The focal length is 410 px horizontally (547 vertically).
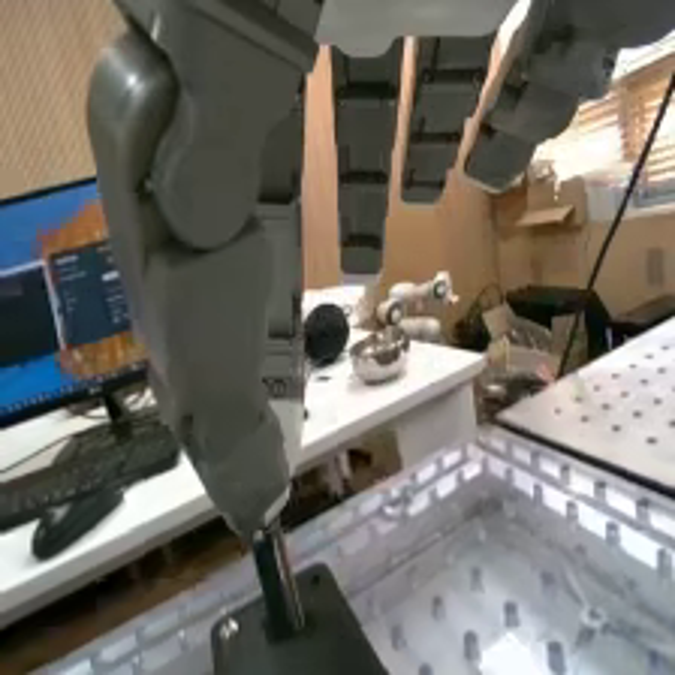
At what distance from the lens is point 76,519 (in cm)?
52.6

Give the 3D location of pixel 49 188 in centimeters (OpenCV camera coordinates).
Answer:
(-58.8, -22.4, 82.3)

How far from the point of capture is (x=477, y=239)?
321.9 centimetres

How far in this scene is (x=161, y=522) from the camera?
1.735 feet

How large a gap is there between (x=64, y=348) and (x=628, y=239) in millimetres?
2855

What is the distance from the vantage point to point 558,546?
226mm

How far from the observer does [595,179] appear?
258.0 centimetres

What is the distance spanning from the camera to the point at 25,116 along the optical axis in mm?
2178

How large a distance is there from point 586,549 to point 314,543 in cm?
16.4

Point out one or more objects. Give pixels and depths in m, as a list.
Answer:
- small bowl (378, 357): 0.734 m

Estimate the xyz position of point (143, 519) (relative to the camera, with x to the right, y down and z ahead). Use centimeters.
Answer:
(-25.7, 17.9, 52.9)

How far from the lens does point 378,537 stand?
273mm

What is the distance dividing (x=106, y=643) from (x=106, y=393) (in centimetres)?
67.4

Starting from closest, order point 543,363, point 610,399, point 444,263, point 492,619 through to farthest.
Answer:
1. point 492,619
2. point 610,399
3. point 543,363
4. point 444,263

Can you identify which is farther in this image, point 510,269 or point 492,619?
point 510,269

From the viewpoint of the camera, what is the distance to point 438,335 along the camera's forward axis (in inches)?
106.06

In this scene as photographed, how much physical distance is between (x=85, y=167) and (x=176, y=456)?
217.7 centimetres

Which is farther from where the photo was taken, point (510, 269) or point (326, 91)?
point (510, 269)
